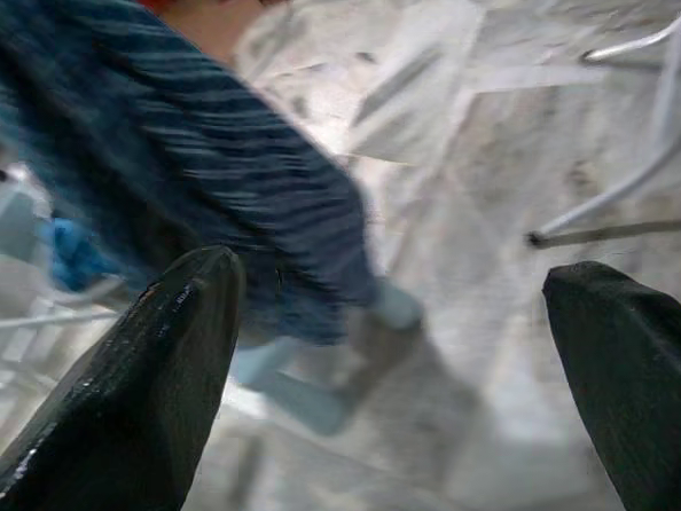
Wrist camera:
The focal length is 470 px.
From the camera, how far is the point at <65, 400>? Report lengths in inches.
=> The point at <65, 400> sits about 2.2 in away.
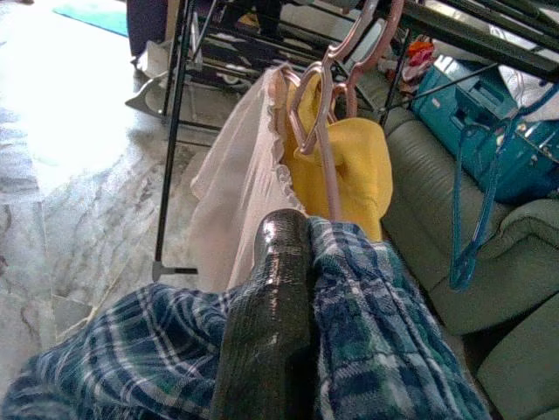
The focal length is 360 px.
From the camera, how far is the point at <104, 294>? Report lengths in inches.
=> The point at <104, 294> sits about 34.0 in away.
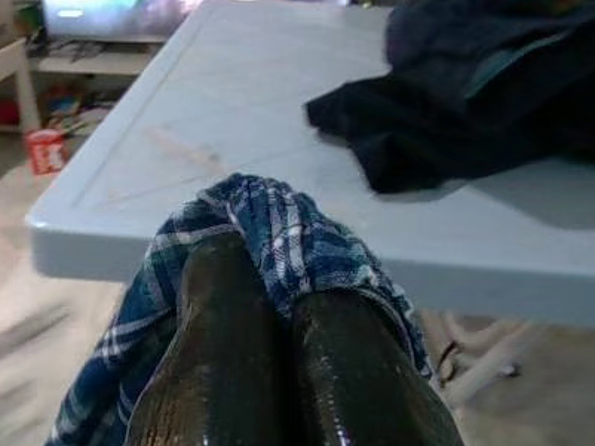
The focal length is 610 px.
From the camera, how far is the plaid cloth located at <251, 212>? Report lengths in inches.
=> The plaid cloth located at <251, 212> sits about 3.5 in away.
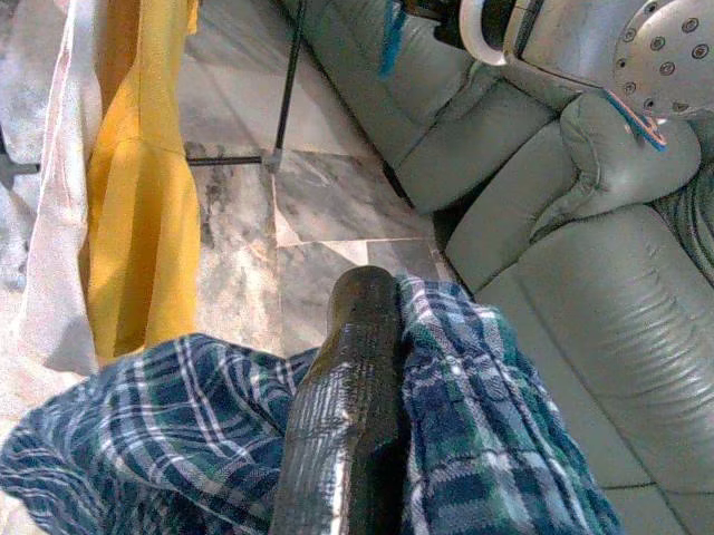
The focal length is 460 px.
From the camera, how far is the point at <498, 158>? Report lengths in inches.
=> The point at <498, 158> sits about 42.3 in away.
